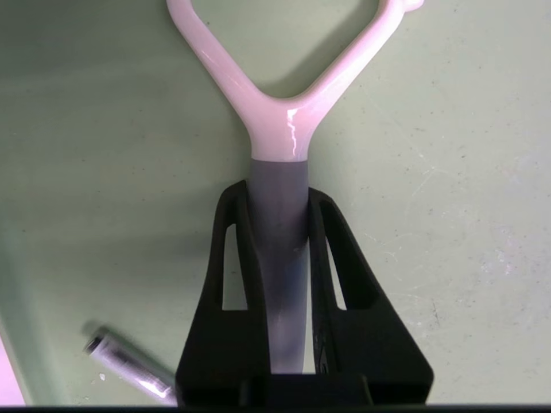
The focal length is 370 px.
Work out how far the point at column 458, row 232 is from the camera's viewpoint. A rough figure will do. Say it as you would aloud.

Fourteen centimetres.

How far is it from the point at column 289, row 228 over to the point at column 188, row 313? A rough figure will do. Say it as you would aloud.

Five centimetres.

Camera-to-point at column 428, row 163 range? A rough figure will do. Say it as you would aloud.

Thirteen centimetres.

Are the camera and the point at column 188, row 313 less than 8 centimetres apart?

No.

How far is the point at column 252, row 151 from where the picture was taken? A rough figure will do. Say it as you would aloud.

Thirteen centimetres.

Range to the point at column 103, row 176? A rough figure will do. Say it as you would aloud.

Twelve centimetres.

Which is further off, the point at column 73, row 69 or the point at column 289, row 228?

The point at column 289, row 228.

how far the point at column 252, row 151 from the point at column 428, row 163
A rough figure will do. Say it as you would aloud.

Six centimetres.

